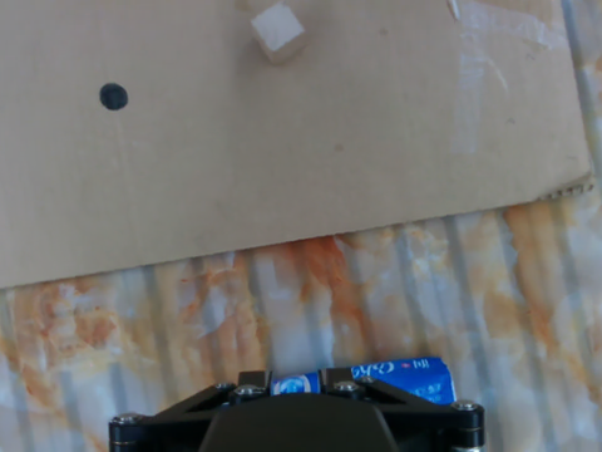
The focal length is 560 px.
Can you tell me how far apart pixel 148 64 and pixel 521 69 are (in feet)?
0.94

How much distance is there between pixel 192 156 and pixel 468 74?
0.22 m

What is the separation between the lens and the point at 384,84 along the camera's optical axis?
1.439 feet

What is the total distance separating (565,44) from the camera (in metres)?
0.43

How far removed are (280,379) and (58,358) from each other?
17.7 cm

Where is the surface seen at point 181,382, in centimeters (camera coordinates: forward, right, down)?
(44.5, -9.4, 12.3)

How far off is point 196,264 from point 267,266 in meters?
0.06

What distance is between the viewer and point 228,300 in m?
0.45

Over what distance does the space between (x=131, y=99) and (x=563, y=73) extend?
33.4cm

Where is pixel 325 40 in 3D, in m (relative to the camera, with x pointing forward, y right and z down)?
(0.442, 0.019, -0.143)

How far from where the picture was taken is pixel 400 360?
0.43 metres

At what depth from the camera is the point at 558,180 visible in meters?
0.43

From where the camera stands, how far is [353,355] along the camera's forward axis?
1.444ft

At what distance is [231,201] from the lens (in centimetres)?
44.2

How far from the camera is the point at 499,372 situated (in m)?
0.43

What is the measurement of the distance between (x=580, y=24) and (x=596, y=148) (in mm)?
97

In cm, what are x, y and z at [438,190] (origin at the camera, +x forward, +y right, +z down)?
(43.6, 10.5, -2.7)

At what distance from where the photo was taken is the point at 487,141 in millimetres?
435
